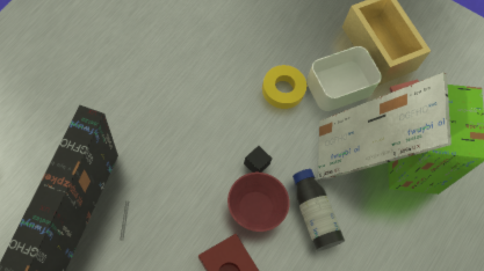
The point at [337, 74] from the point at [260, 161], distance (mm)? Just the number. 213
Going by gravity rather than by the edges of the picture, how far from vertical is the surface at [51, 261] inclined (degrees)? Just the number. 0
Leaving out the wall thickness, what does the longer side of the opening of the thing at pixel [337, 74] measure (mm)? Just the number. 92
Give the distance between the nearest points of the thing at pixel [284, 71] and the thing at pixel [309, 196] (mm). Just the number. 115
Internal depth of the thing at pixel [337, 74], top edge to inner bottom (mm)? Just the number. 43
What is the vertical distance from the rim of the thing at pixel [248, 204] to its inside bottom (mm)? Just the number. 32
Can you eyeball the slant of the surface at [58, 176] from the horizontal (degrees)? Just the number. 0
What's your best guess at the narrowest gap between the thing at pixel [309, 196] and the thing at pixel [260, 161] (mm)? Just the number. 39
